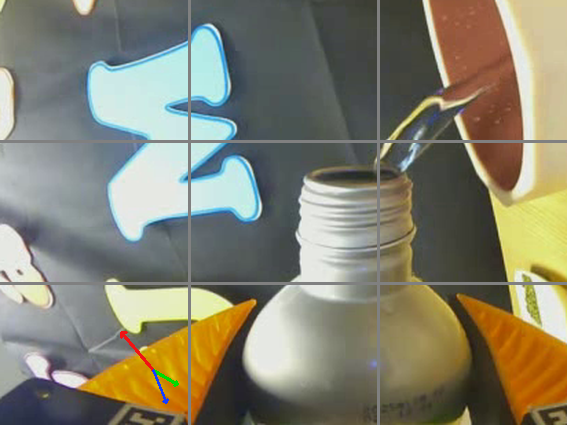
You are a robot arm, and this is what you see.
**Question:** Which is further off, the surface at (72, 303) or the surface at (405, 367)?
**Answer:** The surface at (72, 303).

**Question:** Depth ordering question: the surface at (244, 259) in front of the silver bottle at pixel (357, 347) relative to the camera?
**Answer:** No.

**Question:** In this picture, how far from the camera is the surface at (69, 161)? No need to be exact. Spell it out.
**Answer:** Seventy-seven centimetres.

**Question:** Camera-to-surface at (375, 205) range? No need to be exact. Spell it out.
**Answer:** Ten centimetres.

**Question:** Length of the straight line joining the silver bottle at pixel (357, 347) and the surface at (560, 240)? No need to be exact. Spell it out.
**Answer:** Twenty-seven centimetres.

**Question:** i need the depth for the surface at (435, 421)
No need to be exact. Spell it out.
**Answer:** Ten centimetres.

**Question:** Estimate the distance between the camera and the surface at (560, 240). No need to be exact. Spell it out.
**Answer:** Twenty-nine centimetres.

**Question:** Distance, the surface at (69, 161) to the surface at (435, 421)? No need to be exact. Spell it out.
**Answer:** Eighty-one centimetres.

